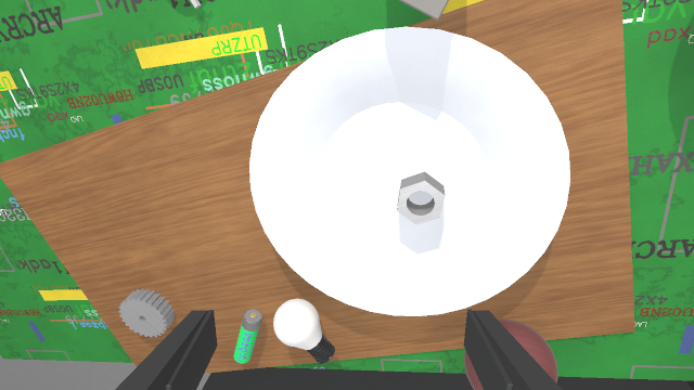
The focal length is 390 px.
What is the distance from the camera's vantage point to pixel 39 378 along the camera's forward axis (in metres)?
2.09

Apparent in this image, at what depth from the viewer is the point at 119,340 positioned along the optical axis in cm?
35.9

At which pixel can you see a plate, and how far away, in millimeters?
(397,132), 225 millimeters

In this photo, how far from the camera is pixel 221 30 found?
0.729 feet

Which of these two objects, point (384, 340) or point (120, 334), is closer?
point (384, 340)

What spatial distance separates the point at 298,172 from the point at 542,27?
15.3 centimetres

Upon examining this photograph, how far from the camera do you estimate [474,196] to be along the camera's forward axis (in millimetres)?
235

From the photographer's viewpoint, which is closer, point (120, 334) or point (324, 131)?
point (324, 131)

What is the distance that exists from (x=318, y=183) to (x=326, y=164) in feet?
0.05

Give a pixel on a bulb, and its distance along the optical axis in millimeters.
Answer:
(303, 329), 272 millimeters

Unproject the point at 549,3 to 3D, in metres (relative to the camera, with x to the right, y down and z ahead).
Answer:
(0.098, -0.093, 0.189)

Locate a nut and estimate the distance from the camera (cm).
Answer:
(421,209), 23.8 cm

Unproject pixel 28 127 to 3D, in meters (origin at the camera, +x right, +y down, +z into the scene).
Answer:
(-0.224, -0.048, 0.274)

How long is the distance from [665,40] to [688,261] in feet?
0.45

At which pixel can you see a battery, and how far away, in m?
[247,336], 0.307 m

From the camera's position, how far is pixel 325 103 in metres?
0.22

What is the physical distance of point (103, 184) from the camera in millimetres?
283

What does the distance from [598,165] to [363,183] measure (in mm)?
133

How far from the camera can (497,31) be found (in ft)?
0.65

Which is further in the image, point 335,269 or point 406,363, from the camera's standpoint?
point 406,363

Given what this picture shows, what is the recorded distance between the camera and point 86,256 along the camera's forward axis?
1.044ft

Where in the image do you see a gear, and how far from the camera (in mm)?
[146,313], 318 mm
